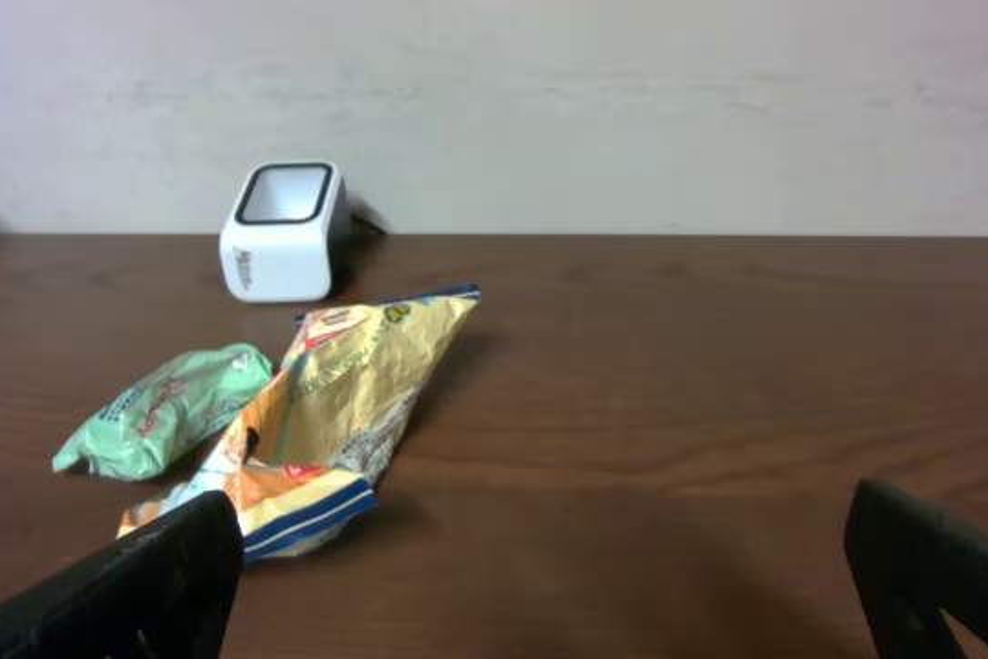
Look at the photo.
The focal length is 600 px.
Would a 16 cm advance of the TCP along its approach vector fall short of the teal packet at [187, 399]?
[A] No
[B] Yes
B
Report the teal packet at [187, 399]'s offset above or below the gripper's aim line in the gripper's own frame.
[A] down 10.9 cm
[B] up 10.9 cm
A
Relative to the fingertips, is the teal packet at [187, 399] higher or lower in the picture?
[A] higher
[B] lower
A
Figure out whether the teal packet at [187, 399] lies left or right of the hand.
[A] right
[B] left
B
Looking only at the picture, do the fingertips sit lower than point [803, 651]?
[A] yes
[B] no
B
